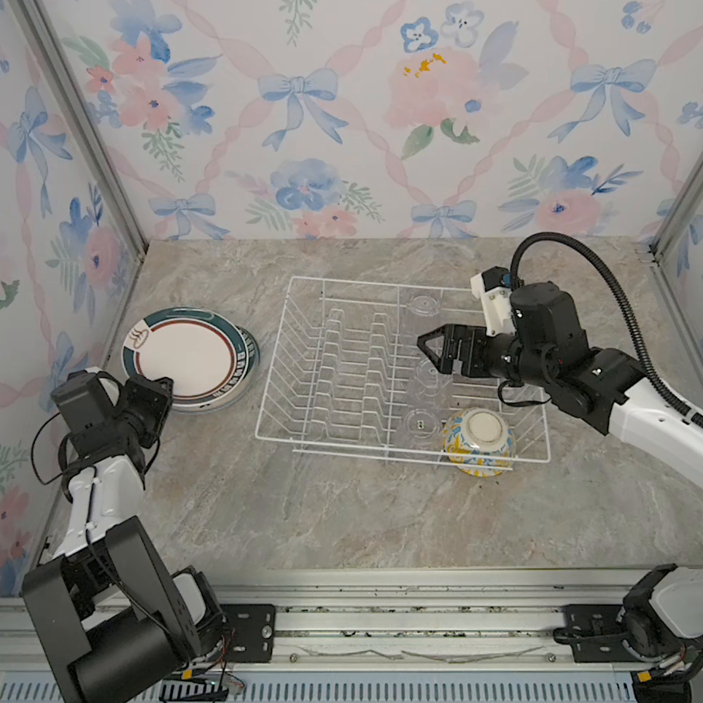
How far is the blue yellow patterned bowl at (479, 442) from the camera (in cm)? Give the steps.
Real size ≈ 11.3 cm
Edges: (479, 406), (479, 478)
Size in pixels = 478 - 406 = 72 px
Focal length ≈ 540 px
Distance from the camera = focal length · real size / size in pixels = 540 · 11.3 / 72 = 84.8 cm
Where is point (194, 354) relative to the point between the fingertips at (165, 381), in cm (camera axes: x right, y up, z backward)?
2.6, 3.9, -6.8
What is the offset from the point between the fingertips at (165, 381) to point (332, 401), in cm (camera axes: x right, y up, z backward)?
26.7, -4.7, -8.2
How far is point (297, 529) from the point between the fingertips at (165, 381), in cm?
31.7
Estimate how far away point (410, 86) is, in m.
0.969
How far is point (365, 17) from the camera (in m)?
0.888
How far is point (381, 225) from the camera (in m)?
1.222
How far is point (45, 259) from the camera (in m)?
0.924
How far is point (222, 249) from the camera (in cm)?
122.6
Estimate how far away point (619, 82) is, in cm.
96.1
